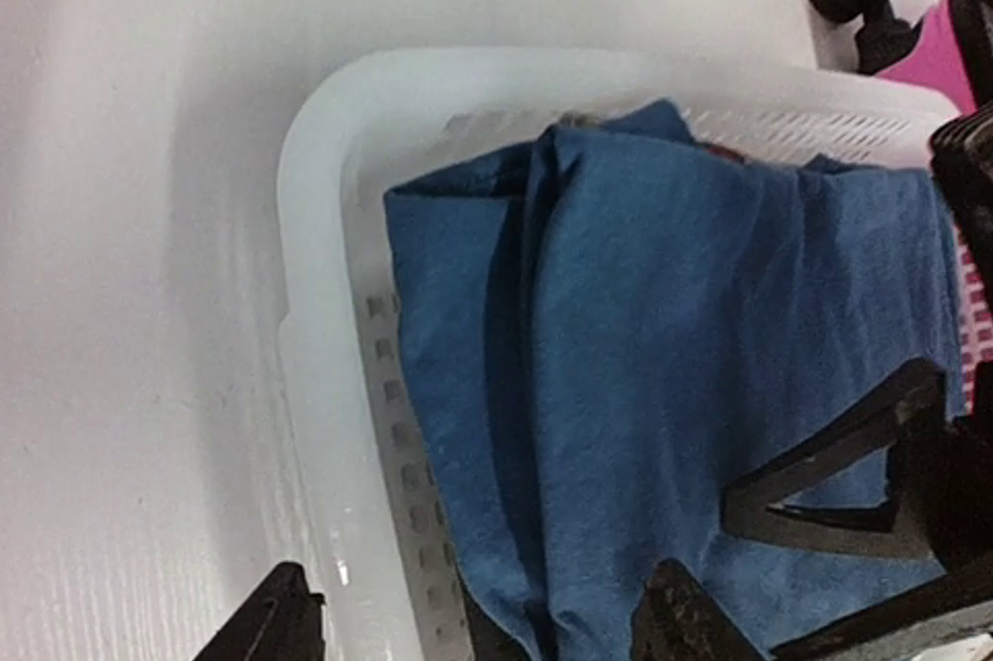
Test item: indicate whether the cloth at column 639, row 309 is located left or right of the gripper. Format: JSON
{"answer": "right"}
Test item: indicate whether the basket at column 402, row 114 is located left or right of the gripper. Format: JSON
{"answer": "left"}
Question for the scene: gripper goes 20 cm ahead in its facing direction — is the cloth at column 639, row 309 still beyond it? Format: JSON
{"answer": false}
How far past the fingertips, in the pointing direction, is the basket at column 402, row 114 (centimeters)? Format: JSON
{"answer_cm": 10.3}
